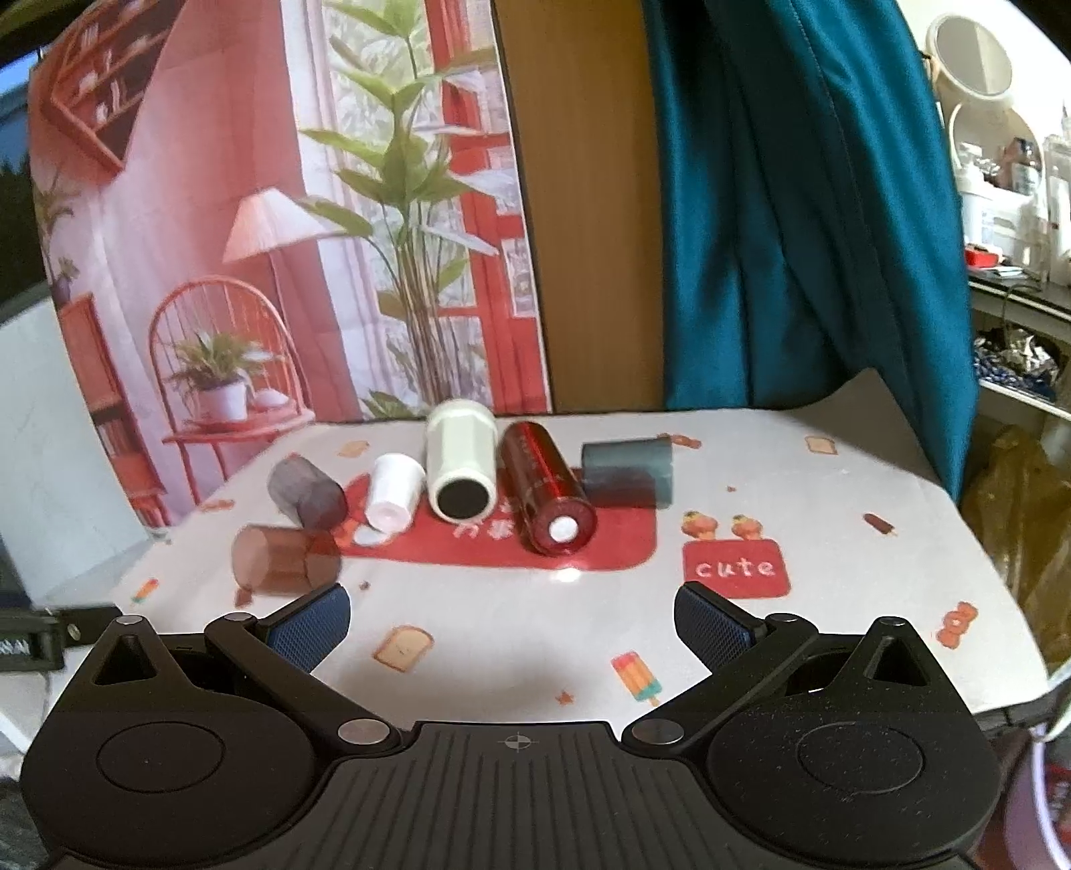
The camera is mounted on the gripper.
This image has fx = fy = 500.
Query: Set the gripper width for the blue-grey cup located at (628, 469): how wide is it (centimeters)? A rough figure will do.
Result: About 9cm
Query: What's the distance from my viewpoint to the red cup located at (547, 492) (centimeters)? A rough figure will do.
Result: About 44cm
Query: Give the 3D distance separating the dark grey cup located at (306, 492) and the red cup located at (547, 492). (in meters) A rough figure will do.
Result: About 0.26m
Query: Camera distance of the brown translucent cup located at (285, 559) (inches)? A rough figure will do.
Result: About 17in
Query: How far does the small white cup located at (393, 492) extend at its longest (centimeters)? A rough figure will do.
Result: About 9cm
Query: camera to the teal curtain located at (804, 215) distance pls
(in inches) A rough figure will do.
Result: About 16in
